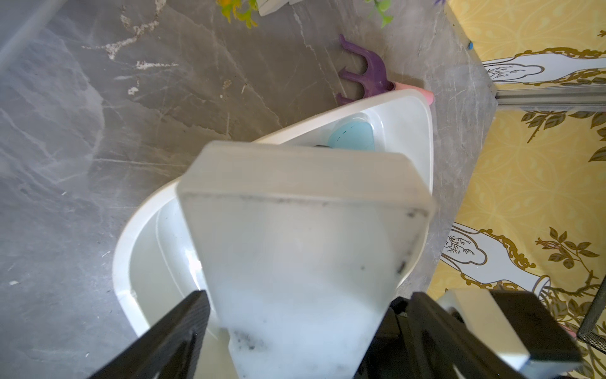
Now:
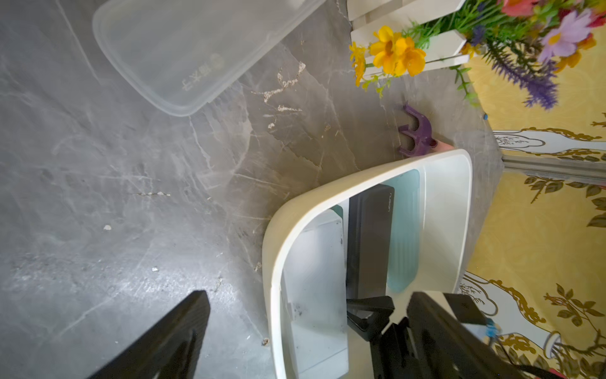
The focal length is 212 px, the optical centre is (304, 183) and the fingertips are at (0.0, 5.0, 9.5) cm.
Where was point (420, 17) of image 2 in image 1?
out of view
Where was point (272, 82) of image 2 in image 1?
[114, 29]
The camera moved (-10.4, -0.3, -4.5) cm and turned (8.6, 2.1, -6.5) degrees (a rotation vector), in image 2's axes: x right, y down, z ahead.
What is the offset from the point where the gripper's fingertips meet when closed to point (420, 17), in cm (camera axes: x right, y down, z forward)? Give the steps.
Same point in image 1: out of view, so can't triangulate
Depth ~ 18.8 cm
Right of the camera ~ 10.3 cm
Down from the camera ~ -13.9 cm
Offset = (right, down, depth) - fingertips = (10.3, -13.9, 18.8) - (0.0, 5.0, 9.5) = (10.3, -18.9, 9.3) cm
Is that point where the fingertips would close? no
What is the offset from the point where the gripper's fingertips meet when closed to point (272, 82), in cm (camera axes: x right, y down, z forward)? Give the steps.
Same point in image 1: (114, 29)
Lens distortion: small
Corrected for the turn = (114, 29) rotated by (-8.6, -2.1, 6.5) degrees = (135, 51)
Parallax in x = 135 - 272 = -137 px
Pixels from centre = 135 - 304 = -169 px
Depth = (focal length * move right - pixels from centre * move ahead) / parallax = (212 * (-10.4) - (-169) * (-4.5)) / (-137) = (-2204.8 - 760.5) / (-137) = -2965.3 / (-137) = 21.6 cm
Right of the camera ~ -3.3 cm
Down from the camera ~ -9.7 cm
Offset = (right, down, depth) - fingertips = (-3.3, -9.7, 21.6) - (0.0, 5.0, 9.5) = (-3.3, -14.7, 12.1) cm
Is that point where the fingertips would close? no
